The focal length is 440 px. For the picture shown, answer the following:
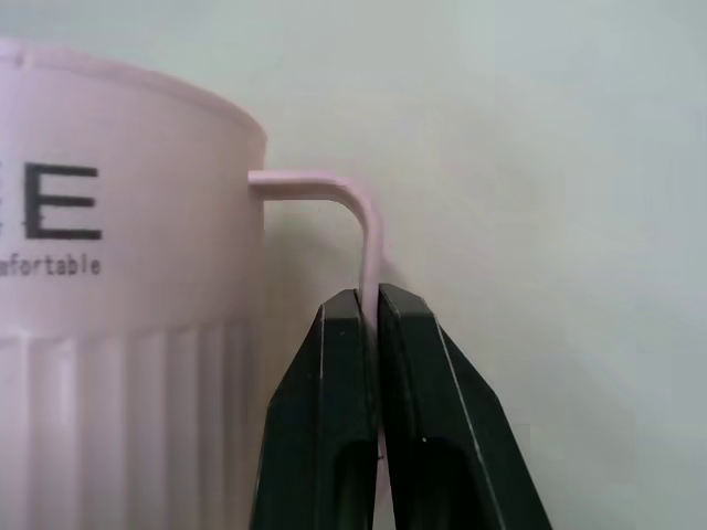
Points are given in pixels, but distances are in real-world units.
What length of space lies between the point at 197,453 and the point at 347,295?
4.0 cm

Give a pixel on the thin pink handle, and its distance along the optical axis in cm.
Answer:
(370,236), 8.9 cm

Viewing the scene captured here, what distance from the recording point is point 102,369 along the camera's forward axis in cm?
6.9

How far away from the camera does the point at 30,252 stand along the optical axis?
66 millimetres

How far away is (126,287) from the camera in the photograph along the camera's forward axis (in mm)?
71

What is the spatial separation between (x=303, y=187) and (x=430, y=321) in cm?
3.9

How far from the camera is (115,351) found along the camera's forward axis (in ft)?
0.230

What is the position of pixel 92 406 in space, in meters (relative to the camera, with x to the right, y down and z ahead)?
(-0.041, 0.023, 0.069)

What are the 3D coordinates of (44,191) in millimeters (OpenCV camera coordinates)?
(-47, -11, 67)

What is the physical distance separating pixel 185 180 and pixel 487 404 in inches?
2.50

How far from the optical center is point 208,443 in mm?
79

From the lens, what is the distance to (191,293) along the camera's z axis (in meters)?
0.078

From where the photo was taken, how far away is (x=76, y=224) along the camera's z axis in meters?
0.068

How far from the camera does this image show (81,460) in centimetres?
6.9
